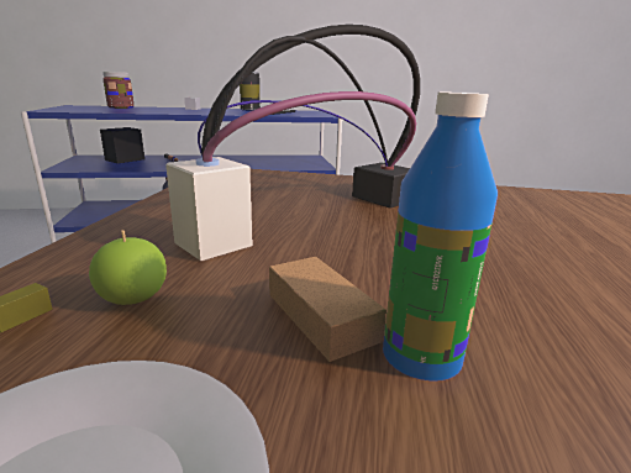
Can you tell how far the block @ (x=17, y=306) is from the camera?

33.3cm.

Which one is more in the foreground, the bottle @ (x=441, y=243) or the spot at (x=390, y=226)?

The bottle @ (x=441, y=243).

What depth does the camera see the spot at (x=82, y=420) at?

23.9cm.

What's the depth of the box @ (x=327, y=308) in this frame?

31.3cm.

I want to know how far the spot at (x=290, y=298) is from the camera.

34.7cm.

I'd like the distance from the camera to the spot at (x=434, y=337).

27.2cm.

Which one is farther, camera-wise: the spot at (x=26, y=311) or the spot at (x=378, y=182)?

The spot at (x=378, y=182).

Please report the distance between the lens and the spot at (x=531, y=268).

46.6cm.

